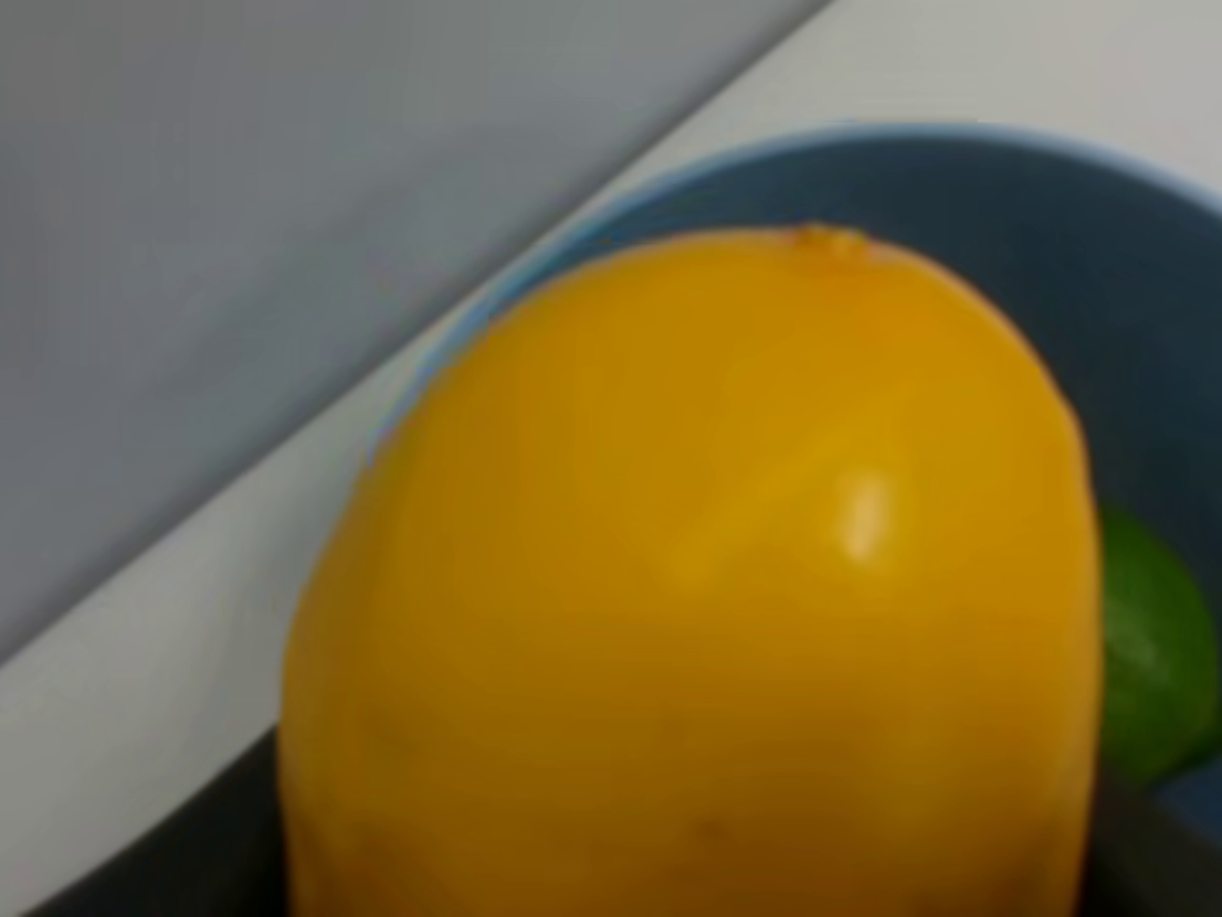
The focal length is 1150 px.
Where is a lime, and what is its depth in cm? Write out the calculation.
Pixel: (1159, 644)
Endpoints: (1159, 541), (1159, 780)
Apparent size = 780 − 541 = 239 px
Actual size ≈ 4.2 cm
Depth = focal length × actual size ÷ apparent size = 1150 × 4.2 ÷ 239 = 20.2 cm
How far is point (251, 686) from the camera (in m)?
0.286
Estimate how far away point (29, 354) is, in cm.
26.6
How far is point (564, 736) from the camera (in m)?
0.067
